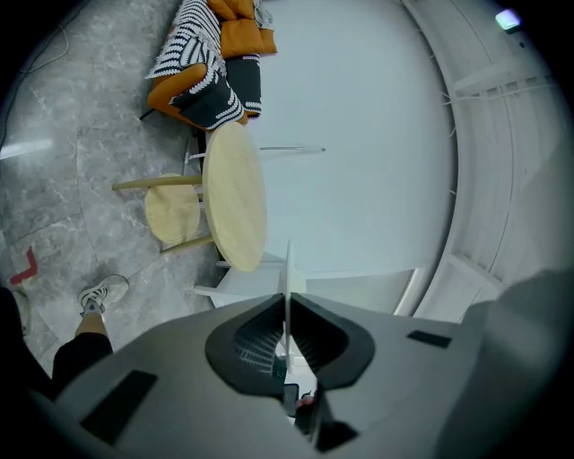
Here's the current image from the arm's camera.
Straight-line distance, the stool at <172, 210> to the table at <236, 197>: 45.1 cm.
When the table at <236, 197> and the spot at pixel <317, 220> are compared by distance to the camera, the closer is the table at <236, 197>.
From the viewpoint of this photo, the stool at <172, 210> is 55.7 cm away.
The vector from the spot at pixel <209, 284> to the spot at pixel <294, 164> has a length of 133.1 cm.
The depth at the spot at pixel <209, 284> is 114.7 cm.
